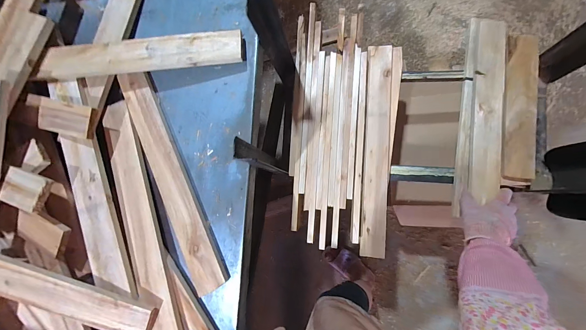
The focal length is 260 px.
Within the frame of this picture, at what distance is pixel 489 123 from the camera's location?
0.592 metres

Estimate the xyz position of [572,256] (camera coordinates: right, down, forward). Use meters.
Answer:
(0.999, 0.327, 0.927)

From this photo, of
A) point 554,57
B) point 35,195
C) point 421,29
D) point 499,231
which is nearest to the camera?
point 35,195

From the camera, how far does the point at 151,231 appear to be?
49.8cm

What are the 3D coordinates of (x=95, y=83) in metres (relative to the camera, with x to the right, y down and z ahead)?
(-0.386, -0.158, 0.507)

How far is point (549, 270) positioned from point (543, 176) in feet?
2.118

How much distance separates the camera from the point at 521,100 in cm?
58.3

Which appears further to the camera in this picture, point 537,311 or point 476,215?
point 476,215

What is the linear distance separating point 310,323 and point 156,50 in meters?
0.745

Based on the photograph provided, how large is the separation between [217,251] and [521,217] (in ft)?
3.827

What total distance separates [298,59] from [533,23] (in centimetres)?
103.8

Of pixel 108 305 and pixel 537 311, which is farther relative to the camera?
pixel 108 305

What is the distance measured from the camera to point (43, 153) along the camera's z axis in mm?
481

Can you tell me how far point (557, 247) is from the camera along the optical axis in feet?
3.121

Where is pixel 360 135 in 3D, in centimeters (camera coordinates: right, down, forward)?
(16.5, -7.3, 63.3)

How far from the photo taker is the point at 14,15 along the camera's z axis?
468mm

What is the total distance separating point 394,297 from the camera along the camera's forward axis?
1.054 metres

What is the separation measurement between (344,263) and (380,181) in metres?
0.563

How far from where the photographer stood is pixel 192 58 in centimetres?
47.8

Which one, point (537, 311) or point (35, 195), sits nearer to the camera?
point (537, 311)

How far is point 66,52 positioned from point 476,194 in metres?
0.877

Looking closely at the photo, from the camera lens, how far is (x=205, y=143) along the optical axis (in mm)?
509

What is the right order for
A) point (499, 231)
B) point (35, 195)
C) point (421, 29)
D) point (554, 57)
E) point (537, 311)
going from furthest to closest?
point (421, 29) → point (554, 57) → point (499, 231) → point (35, 195) → point (537, 311)
